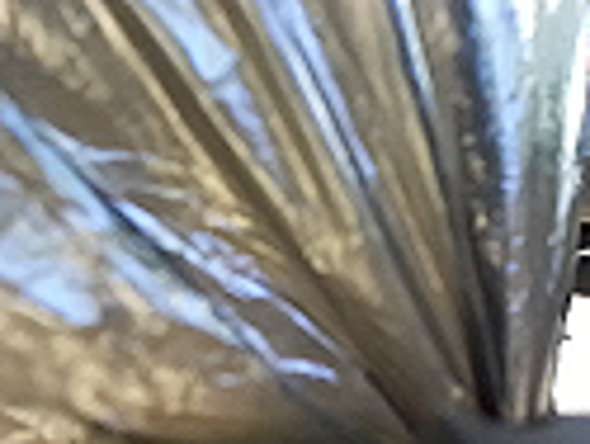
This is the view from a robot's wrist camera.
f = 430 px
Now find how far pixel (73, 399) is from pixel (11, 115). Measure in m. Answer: Straight line: 0.050 m.
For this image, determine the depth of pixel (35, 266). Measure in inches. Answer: 2.9 in.
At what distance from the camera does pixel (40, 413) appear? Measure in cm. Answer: Maybe 7.5 cm.
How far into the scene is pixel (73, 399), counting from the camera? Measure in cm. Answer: About 7.6 cm.
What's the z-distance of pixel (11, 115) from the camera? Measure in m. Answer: Around 0.073 m.
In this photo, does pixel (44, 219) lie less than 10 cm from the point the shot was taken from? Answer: Yes
